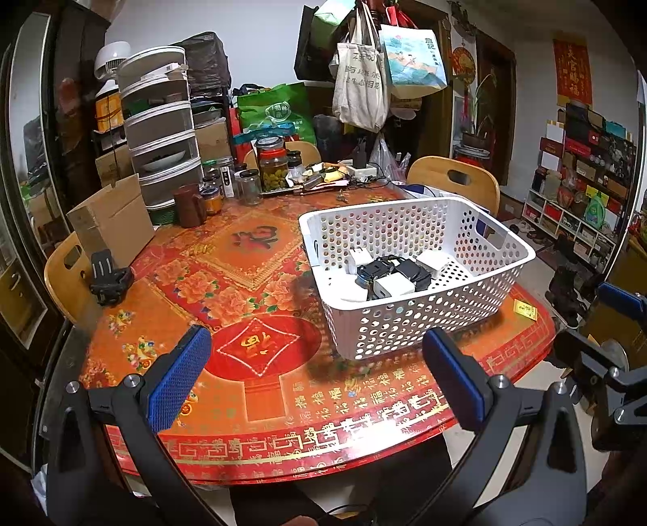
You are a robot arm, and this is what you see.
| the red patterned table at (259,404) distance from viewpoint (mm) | 256 |
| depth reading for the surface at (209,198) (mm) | 712 |
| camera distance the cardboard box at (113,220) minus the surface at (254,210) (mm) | -235 |
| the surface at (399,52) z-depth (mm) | 682 |
